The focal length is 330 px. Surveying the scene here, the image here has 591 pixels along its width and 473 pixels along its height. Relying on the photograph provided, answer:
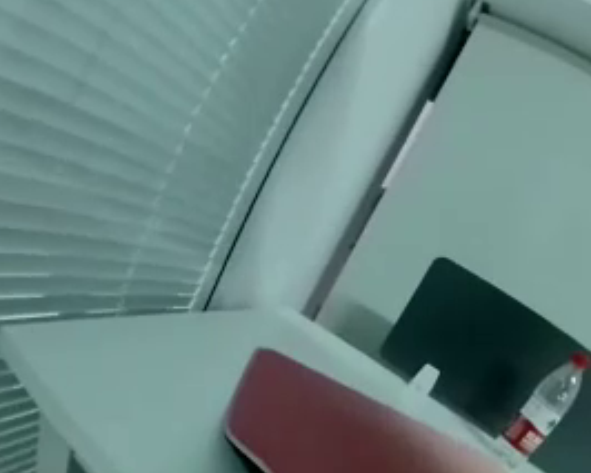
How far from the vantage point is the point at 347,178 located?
2.598 ft

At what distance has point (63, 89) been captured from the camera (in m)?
0.25

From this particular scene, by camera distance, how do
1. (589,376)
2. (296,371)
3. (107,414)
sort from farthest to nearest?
(589,376) > (296,371) > (107,414)

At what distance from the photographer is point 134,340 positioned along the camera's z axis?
29.8cm

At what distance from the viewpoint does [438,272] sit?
25.10 inches

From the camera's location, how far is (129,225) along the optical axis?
0.37 m

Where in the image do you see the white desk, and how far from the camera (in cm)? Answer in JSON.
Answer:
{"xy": [125, 371], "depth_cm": 24.3}

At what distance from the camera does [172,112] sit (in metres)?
0.36

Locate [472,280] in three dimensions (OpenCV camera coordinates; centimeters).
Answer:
(34.2, 7.0, 61.0)

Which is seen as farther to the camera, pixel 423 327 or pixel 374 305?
pixel 374 305

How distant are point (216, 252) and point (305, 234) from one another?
249 mm

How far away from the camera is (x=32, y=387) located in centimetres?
18.6

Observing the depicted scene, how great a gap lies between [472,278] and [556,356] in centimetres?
22.7

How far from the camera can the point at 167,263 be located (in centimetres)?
44.9

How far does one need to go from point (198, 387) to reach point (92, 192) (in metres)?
0.22

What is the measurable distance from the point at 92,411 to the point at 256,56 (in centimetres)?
43.5

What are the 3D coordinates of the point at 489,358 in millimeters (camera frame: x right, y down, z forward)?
(384, 215, 569)

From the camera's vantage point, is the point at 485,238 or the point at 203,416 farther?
the point at 485,238
